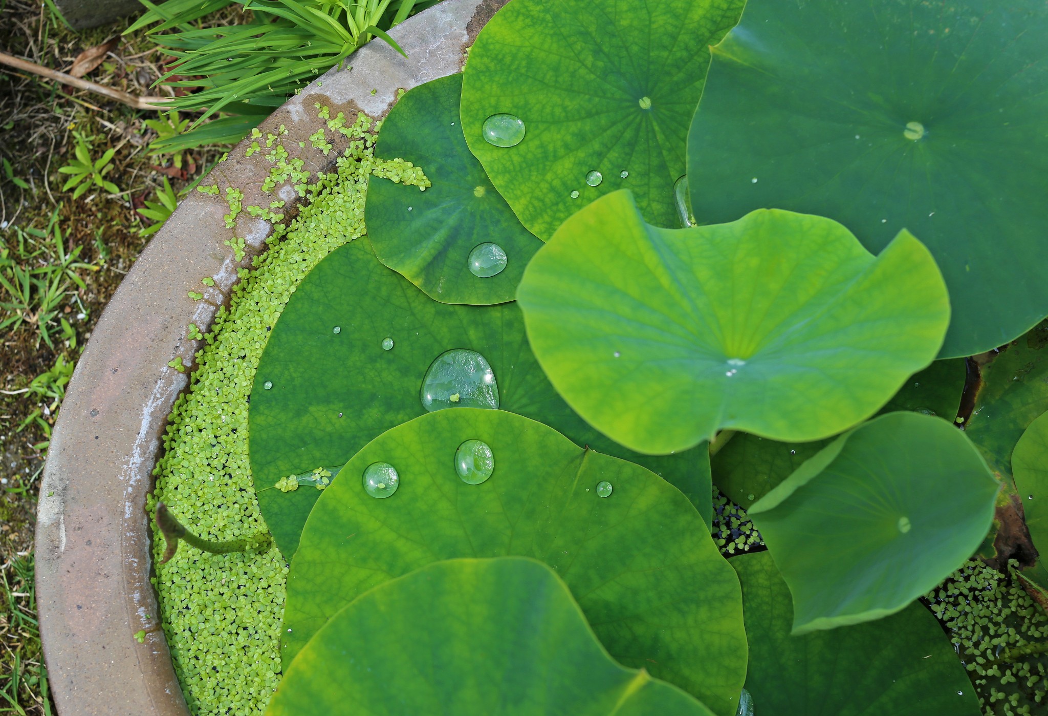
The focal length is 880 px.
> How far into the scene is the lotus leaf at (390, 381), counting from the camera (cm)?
43.4 cm
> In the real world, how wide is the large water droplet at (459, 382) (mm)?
36 mm
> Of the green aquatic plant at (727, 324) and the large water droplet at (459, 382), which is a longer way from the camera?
The large water droplet
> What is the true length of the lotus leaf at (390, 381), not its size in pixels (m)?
0.226 m
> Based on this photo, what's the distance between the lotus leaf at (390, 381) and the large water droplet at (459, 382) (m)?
0.034 m
